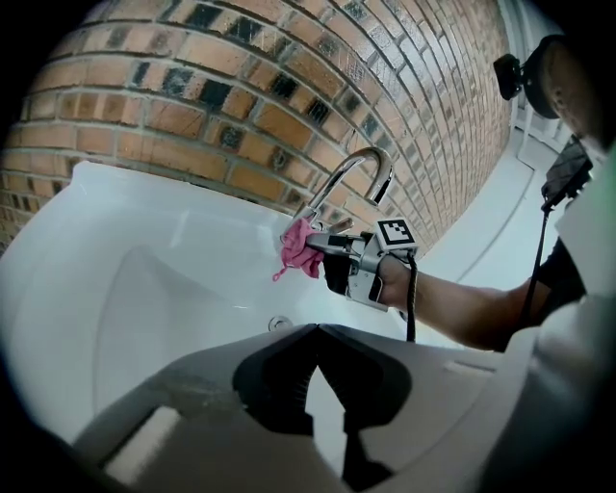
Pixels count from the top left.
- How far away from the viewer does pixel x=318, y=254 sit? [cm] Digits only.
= 26.8
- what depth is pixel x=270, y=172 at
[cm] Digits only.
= 27.7
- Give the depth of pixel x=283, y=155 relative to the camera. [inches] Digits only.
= 10.3
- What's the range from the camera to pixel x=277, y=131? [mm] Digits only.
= 224
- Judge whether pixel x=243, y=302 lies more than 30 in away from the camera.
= No
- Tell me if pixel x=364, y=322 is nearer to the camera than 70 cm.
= Yes
